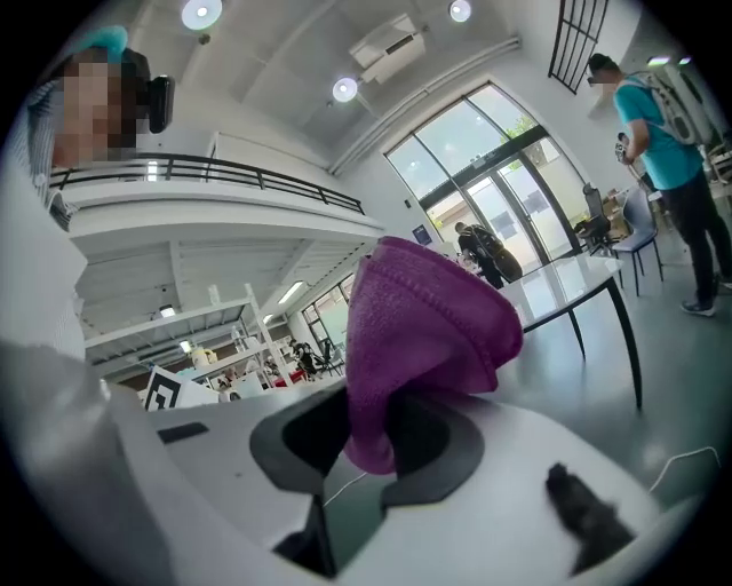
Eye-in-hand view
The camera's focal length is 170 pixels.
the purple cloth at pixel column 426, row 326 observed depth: 0.07 metres
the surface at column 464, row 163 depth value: 3.13 metres
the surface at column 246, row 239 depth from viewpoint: 2.19 metres
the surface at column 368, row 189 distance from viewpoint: 4.23 metres
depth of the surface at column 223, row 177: 1.76 metres
